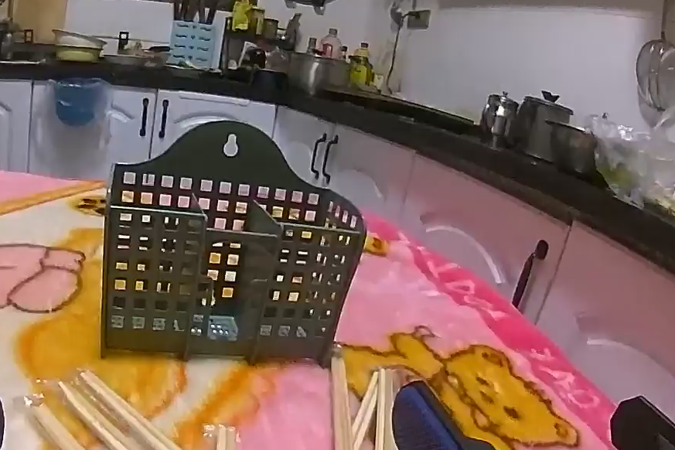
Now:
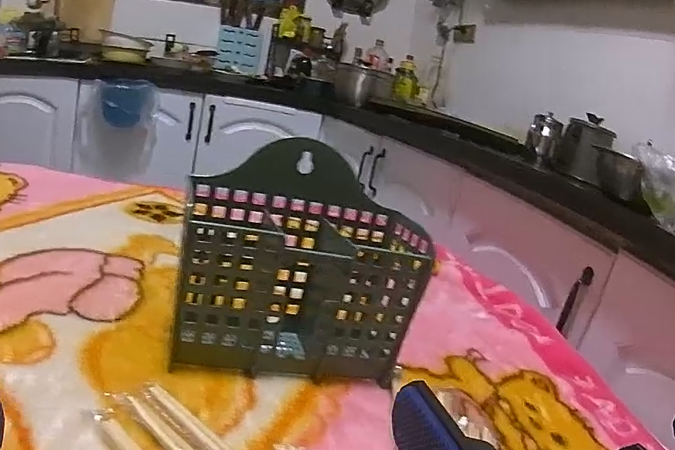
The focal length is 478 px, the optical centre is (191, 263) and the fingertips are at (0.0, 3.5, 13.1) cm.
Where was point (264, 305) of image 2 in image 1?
[193, 287]
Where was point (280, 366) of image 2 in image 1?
[214, 349]
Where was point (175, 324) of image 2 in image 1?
[104, 310]
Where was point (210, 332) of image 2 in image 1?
[139, 317]
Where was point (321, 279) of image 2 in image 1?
[251, 260]
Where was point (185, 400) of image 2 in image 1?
[116, 384]
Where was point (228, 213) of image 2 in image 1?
[155, 199]
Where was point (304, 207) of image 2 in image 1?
[232, 190]
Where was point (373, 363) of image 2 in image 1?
[310, 342]
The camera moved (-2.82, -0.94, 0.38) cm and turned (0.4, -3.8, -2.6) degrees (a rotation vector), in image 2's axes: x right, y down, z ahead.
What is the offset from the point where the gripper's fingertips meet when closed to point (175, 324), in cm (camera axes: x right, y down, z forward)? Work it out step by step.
Same point in image 1: (104, 310)
Lens distortion: small
Corrected for the turn = (104, 310) rotated by (-0.4, 3.8, 2.6) degrees = (134, 310)
Disparity in x = 134 − 175 = -41 px
Pixels from centre = 134 − 191 = -57 px
Depth = (focal length × move right − pixels from centre × move ahead) / disparity = (478 × (-2.82) − (-57) × 0.38) / (-41) = (-1347.96 − (-21.66)) / (-41) = -1326.3 / (-41) = 32.3 cm
Right of the camera = (x − centre x) × depth / focal length = (175 − 191) × 32.3 / 478 = -1.1 cm
Down from the camera = (y − centre y) × depth / focal length = (324 − 263) × 32.3 / 478 = 4.1 cm
From the fingertips = (right, down, depth) − fingertips = (-1.1, 4.1, 32.3) − (0.0, 3.5, 13.1) = (-1.1, 0.6, 19.2) cm
Is that point where the fingertips would close? no
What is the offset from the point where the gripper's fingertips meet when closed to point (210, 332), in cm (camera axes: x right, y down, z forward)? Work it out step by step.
Same point in image 1: (139, 317)
Lens distortion: small
Corrected for the turn = (139, 317) rotated by (-0.4, 3.8, 2.6) degrees = (168, 318)
Disparity in x = 168 − 210 = -42 px
Pixels from centre = 168 − 191 = -23 px
Depth = (focal length × move right − pixels from centre × move ahead) / disparity = (478 × (-2.82) − (-23) × 0.38) / (-42) = (-1347.96 − (-8.74)) / (-42) = -1339.22 / (-42) = 31.9 cm
Right of the camera = (x − centre x) × depth / focal length = (210 − 191) × 31.9 / 478 = 1.3 cm
Down from the camera = (y − centre y) × depth / focal length = (332 − 263) × 31.9 / 478 = 4.6 cm
From the fingertips = (right, down, depth) − fingertips = (1.3, 4.6, 31.9) − (0.0, 3.5, 13.1) = (1.3, 1.1, 18.8) cm
Is that point where the fingertips would close? no
